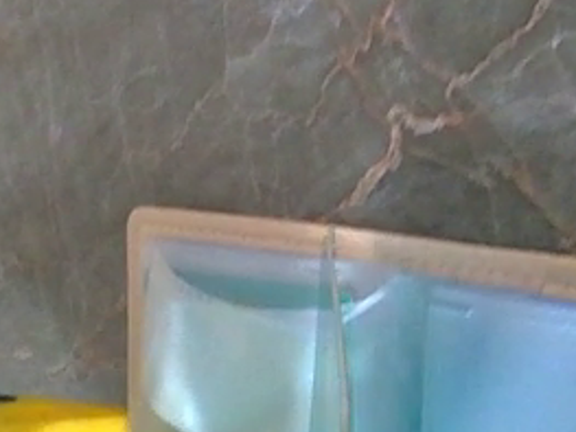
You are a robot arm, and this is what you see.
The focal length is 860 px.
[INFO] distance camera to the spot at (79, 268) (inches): 8.7
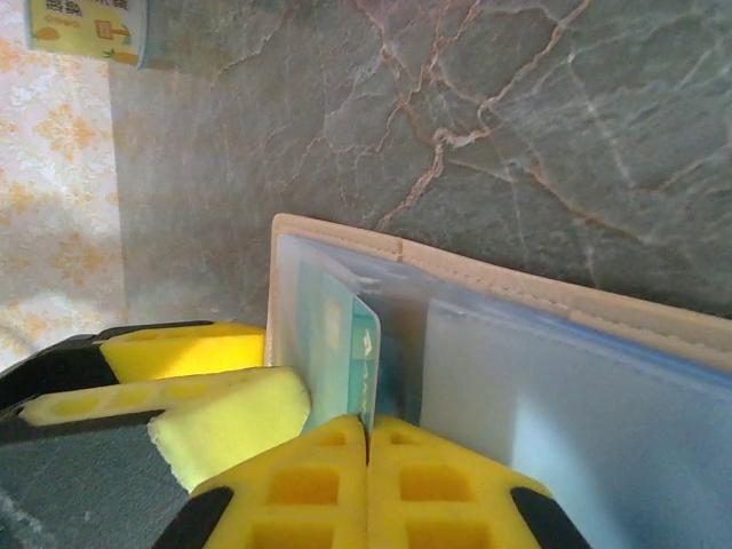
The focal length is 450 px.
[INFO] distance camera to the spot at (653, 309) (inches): 2.4
